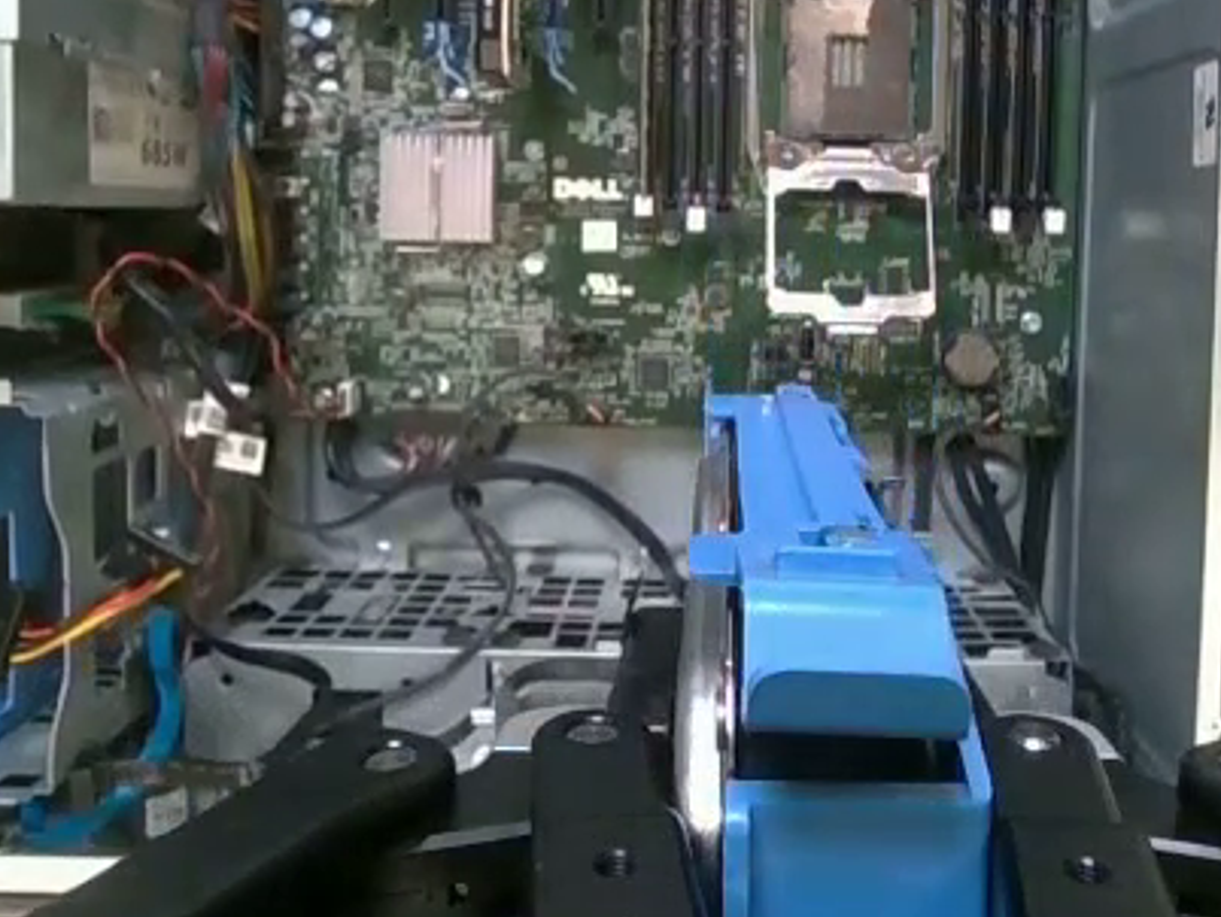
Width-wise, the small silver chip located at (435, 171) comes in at 4.4 centimetres.
